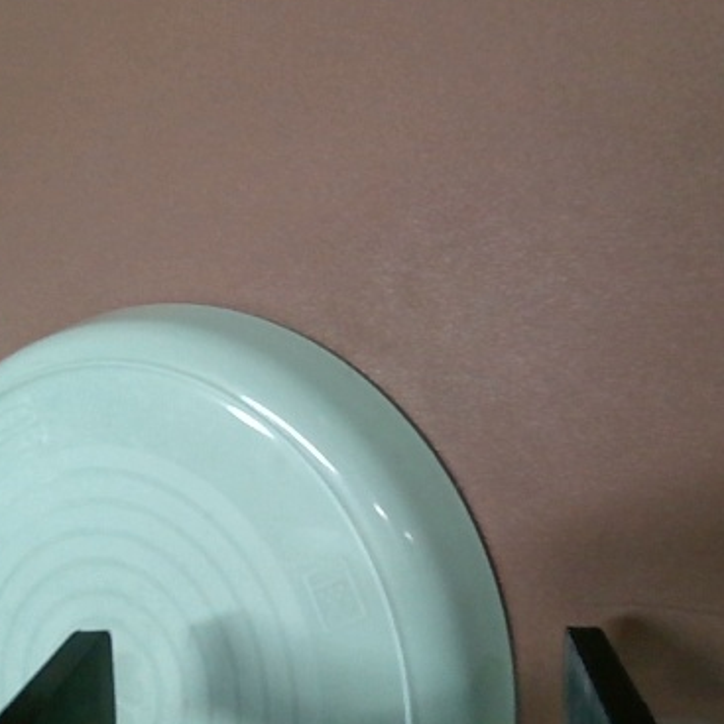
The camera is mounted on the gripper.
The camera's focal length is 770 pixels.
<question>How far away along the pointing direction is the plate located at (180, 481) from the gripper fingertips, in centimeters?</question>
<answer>1.4 cm in the pointing direction.</answer>
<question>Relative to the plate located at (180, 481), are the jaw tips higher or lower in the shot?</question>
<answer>The jaw tips are lower in the shot.</answer>
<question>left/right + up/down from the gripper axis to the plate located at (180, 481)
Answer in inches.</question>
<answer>You'd move 1.5 in left and 1.3 in up.</answer>
